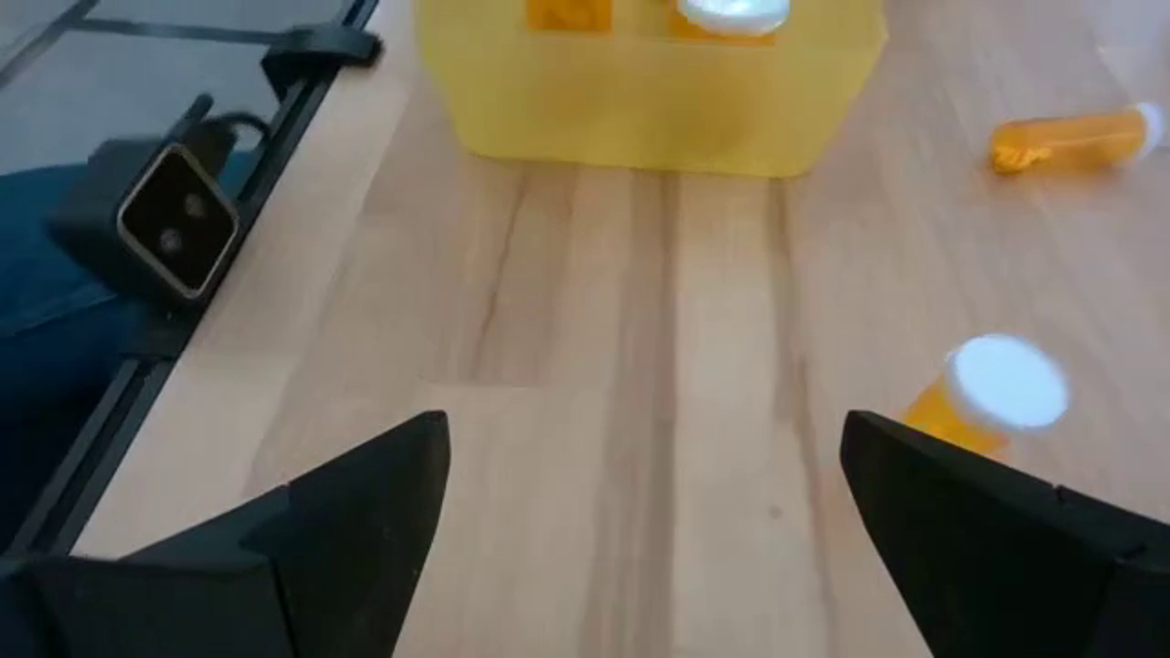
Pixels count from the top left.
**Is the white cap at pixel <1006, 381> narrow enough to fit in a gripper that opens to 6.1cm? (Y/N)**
Y

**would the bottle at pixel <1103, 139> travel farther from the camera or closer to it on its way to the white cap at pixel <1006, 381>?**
closer

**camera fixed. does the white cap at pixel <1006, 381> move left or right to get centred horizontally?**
left

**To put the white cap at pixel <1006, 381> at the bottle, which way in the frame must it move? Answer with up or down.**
up

